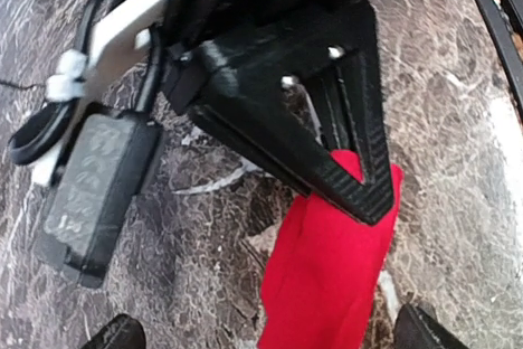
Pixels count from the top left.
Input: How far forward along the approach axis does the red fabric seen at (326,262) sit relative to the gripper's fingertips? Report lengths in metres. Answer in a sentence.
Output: The forward offset of the red fabric seen at (326,262) from the gripper's fingertips along the tool axis is 0.035 m.
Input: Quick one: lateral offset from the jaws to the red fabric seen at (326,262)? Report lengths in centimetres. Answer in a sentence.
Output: The side offset from the fingertips to the red fabric seen at (326,262) works out to 2.1 cm right.
